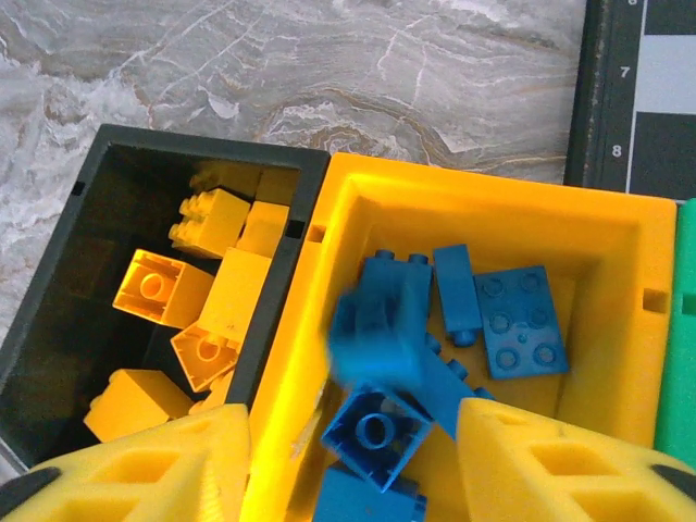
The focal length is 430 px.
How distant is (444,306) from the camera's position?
18.7cm

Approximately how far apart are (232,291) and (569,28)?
241mm

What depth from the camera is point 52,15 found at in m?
0.364

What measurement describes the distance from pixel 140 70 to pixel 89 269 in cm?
19.2

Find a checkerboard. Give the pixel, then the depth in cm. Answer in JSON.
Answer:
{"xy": [654, 76], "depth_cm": 18.5}

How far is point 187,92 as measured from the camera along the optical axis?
30.2cm

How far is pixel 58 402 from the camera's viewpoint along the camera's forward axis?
0.201 metres

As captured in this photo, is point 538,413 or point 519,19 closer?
point 538,413

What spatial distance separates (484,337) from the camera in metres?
0.191

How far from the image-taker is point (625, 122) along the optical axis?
0.183 metres

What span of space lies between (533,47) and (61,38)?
1.214 ft

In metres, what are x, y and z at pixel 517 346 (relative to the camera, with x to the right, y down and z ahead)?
(0.074, 0.037, 0.186)

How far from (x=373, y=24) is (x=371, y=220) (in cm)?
16.6

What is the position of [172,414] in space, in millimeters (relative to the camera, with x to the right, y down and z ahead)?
(-86, 74, 204)

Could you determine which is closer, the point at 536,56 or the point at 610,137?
the point at 610,137

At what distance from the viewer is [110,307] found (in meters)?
0.220

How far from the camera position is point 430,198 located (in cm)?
16.1
